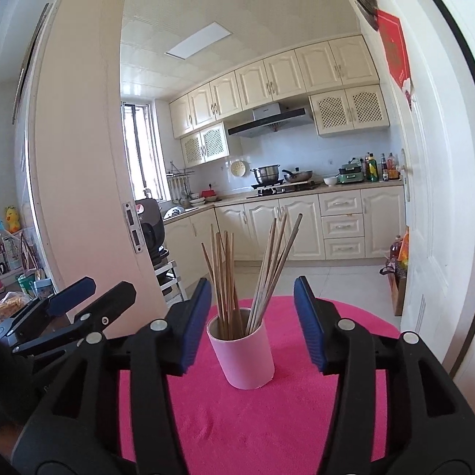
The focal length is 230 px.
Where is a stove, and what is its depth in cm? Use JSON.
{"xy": [282, 187], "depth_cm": 238.3}
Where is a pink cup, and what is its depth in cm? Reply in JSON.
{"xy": [246, 360], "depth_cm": 26.1}
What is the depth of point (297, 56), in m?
1.84
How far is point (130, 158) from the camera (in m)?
2.42
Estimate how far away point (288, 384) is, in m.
0.27
